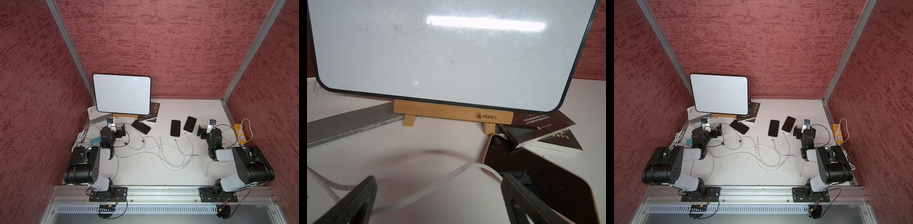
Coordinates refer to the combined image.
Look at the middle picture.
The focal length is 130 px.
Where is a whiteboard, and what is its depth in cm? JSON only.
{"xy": [395, 52], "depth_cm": 20.2}
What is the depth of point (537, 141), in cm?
23.4
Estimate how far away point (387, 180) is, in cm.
17.8
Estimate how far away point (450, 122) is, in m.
0.261
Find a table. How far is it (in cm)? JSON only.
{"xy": [395, 144], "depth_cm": 21.6}
